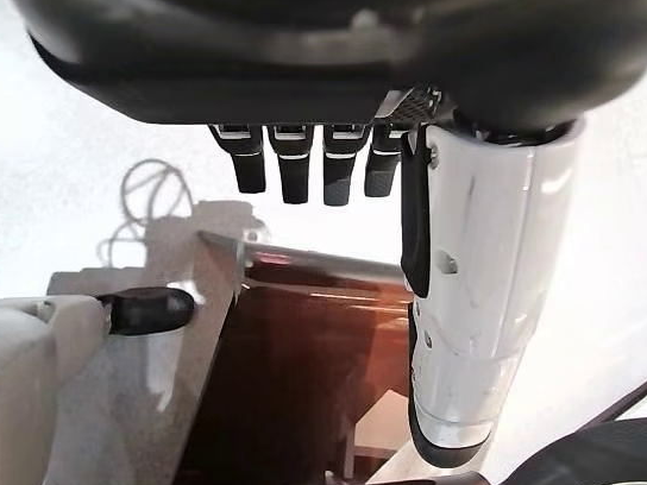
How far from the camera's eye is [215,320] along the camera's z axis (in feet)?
1.93

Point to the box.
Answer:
(308,352)

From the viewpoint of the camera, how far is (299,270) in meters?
0.25

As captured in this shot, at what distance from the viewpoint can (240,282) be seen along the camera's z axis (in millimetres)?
236

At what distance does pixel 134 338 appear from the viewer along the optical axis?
543 mm
